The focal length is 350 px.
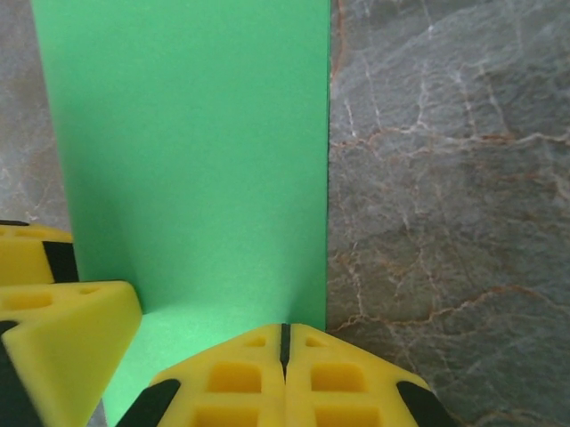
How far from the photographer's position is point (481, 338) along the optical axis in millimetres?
69

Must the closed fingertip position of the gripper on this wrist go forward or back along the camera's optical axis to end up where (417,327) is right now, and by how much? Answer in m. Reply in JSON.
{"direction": "back", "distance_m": 0.017}

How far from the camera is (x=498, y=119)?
6.0cm

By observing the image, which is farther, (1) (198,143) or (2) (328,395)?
(1) (198,143)

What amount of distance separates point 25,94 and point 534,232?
7.61 inches

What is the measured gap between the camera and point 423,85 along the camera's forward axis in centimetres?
6.6

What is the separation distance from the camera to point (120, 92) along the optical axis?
0.335ft

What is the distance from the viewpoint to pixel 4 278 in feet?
0.39

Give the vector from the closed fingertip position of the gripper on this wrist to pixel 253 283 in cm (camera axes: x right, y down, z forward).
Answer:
(-1.0, -1.5, 0.2)

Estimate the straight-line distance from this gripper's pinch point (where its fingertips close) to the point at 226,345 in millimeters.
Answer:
23

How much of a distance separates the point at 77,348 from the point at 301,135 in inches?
2.95

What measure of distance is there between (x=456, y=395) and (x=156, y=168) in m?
0.10

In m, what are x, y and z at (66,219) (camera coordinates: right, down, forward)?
(-0.100, 0.004, 0.156)

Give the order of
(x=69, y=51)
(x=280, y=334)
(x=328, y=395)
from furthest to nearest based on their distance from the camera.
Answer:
(x=69, y=51)
(x=280, y=334)
(x=328, y=395)

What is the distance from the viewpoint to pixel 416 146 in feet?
0.23

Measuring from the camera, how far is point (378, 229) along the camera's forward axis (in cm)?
7.6

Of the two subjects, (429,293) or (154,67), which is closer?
(429,293)

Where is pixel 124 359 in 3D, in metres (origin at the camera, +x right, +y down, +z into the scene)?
(-0.063, 0.057, 0.132)

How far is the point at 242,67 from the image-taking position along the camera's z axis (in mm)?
83

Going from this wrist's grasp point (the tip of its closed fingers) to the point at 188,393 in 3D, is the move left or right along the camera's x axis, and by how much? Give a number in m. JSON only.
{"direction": "left", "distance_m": 0.017}

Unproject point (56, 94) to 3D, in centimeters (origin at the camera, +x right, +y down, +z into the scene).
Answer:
(-7.6, -3.8, 11.4)

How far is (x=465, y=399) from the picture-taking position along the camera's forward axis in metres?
0.07

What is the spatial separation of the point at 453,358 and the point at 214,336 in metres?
0.07

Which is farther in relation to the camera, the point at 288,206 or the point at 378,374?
the point at 288,206

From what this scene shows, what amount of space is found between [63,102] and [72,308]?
6.9 centimetres

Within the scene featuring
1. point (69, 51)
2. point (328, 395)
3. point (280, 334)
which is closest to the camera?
point (328, 395)
